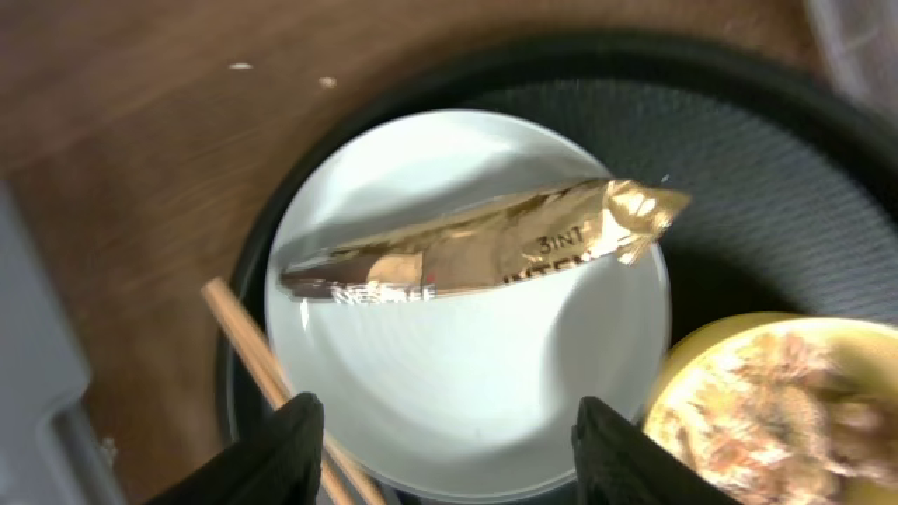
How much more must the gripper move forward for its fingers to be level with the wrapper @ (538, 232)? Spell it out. Ten centimetres.
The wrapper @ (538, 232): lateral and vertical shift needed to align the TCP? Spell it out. Four centimetres right; zero centimetres up.
